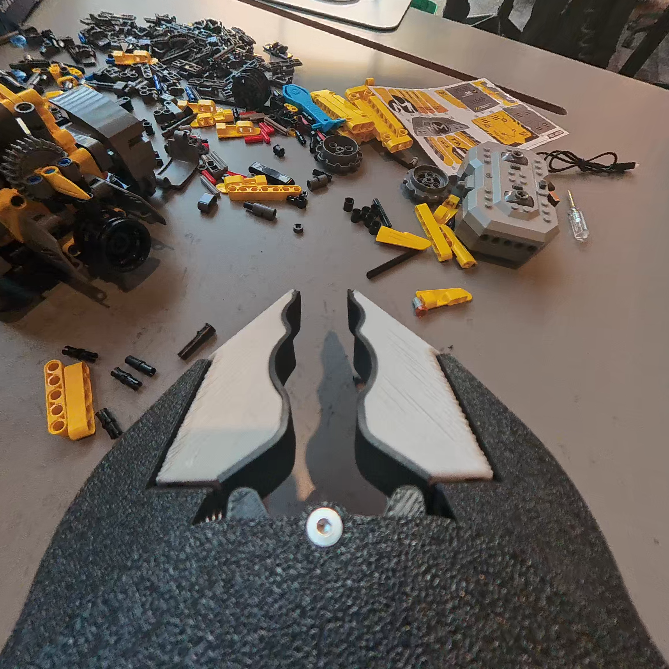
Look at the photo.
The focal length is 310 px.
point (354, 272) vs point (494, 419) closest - point (494, 419)
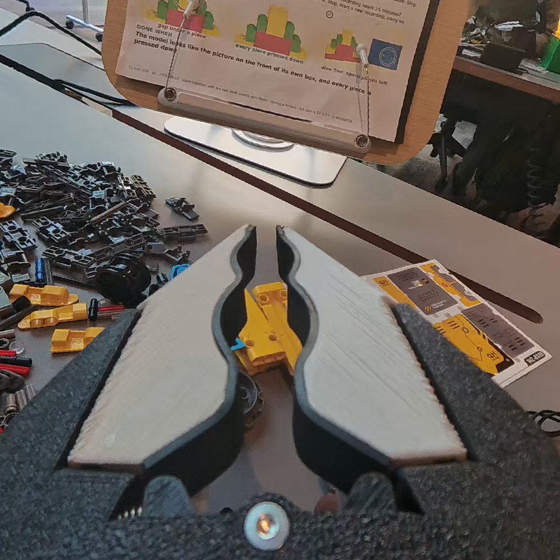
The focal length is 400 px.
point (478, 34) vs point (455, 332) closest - point (455, 332)
